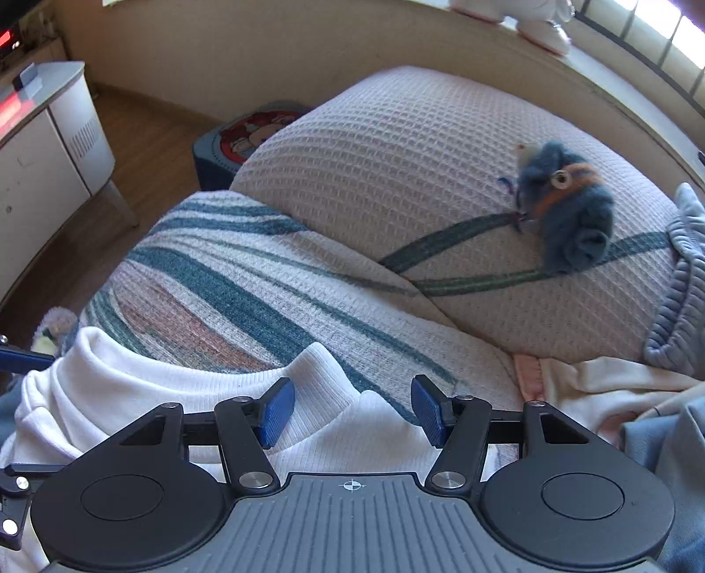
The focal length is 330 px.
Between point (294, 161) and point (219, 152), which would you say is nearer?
point (294, 161)

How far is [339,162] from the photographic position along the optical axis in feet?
0.784

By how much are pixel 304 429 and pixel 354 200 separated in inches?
6.40

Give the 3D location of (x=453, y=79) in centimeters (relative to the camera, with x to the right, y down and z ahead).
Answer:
(11.6, -26.6, 30.8)

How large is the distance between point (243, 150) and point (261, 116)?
0.131 meters

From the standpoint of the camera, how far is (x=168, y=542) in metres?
0.035

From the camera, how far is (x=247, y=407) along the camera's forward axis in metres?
0.093

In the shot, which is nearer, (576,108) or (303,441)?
(303,441)

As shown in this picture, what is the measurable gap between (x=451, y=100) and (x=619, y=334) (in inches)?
9.67

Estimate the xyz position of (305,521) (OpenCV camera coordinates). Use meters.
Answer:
(-0.008, 0.036, 0.046)

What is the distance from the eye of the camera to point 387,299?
0.222 metres

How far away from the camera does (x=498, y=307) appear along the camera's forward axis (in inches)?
8.18

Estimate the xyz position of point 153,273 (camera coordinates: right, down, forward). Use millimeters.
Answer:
(-141, -22, 198)

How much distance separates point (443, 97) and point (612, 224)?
199 mm

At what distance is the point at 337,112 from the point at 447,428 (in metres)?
0.277

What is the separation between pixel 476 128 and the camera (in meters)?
0.227

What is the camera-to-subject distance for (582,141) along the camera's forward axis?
24.5 cm

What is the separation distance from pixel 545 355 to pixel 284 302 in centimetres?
18.1

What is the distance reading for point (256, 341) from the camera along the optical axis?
0.188 m

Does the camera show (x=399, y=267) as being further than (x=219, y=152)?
No

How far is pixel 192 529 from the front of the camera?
0.130 feet

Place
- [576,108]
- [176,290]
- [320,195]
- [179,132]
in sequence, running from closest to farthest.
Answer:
[176,290]
[320,195]
[576,108]
[179,132]

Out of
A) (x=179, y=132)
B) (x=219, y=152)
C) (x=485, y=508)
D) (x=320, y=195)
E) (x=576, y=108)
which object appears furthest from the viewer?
(x=179, y=132)
